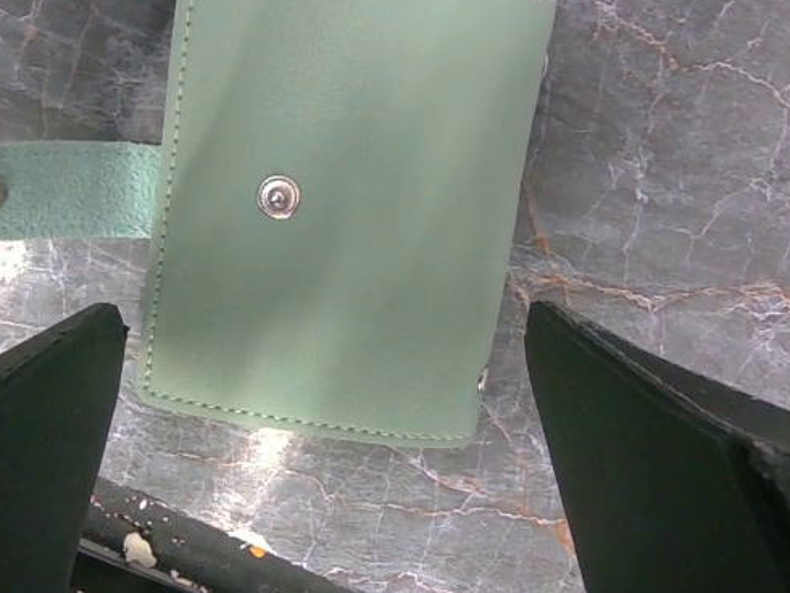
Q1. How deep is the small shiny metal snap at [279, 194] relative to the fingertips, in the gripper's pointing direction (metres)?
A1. 0.017 metres.

